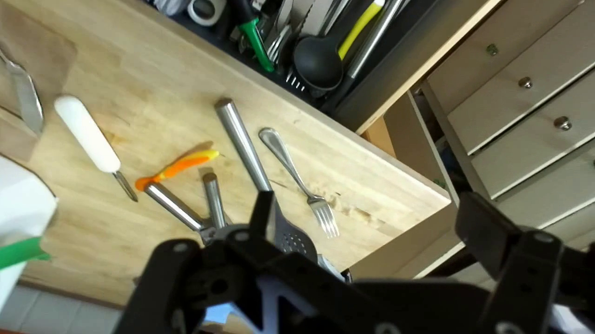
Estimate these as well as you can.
Based on this photo, what's the distance between the spot at pixel <542, 259> and the spot at pixel <532, 291>? I need it in millimetres.
19 millimetres
Compute the depth of the spot at pixel <215, 231> in camera coordinates. I need it in millimetres.
514 millimetres
Give me the direct distance from the spot at pixel <519, 209> to the spot at pixel <320, 161>. I need it in millimetres.
612 millimetres
How far is it from the spot at pixel <215, 231> over to the spot at pixel <71, 35>? I need it in millimetres.
304 millimetres
